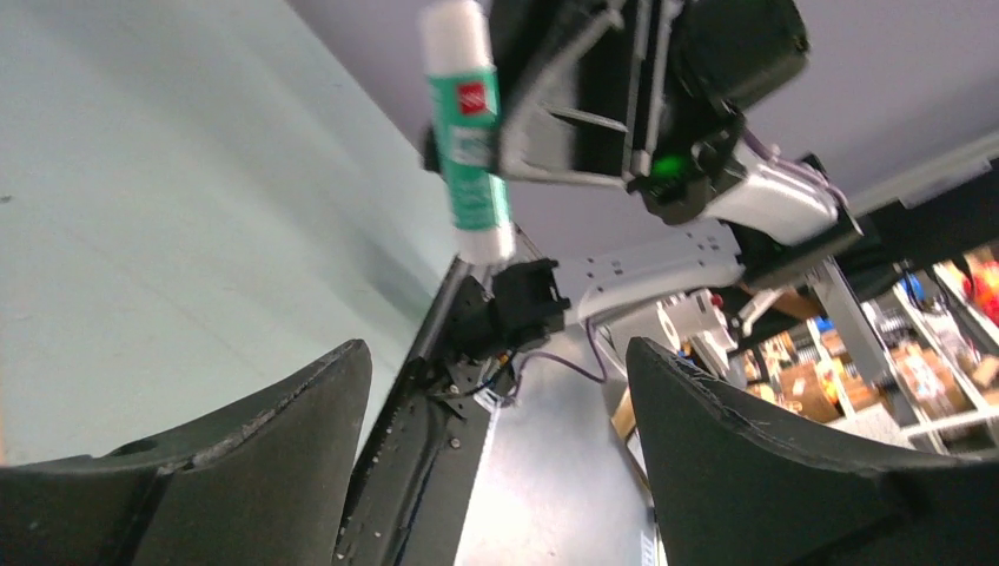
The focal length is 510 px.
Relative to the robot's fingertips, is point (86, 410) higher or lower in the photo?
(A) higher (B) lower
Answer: (B)
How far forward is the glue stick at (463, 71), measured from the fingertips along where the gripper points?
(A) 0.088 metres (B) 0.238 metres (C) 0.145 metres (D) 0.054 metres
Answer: (D)
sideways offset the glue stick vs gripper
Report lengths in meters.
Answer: left: 0.009 metres
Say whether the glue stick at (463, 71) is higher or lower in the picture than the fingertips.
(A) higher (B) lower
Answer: (A)
